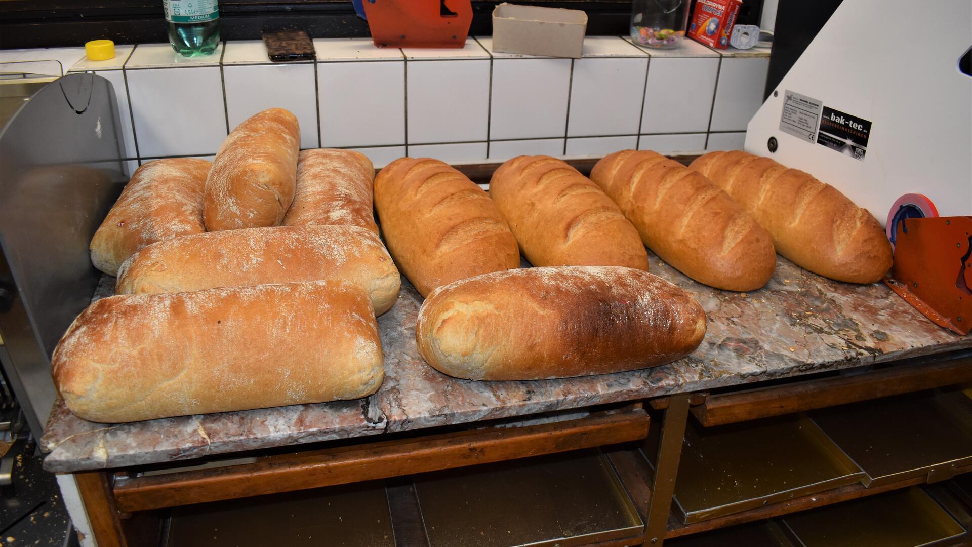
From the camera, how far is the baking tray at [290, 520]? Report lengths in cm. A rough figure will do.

Around 117 centimetres.

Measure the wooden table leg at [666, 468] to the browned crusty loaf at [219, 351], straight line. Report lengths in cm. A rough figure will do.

Around 55 centimetres.

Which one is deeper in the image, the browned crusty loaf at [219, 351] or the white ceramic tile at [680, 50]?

The white ceramic tile.

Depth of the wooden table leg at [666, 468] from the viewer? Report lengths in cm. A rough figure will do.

Around 110 centimetres.

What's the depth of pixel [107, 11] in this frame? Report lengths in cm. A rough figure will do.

Around 137 centimetres.

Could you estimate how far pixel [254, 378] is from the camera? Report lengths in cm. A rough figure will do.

Around 92 centimetres.

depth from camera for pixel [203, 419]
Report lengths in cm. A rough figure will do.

Around 94 centimetres.

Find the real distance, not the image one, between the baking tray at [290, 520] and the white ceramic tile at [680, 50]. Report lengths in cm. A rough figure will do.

Around 96 centimetres.

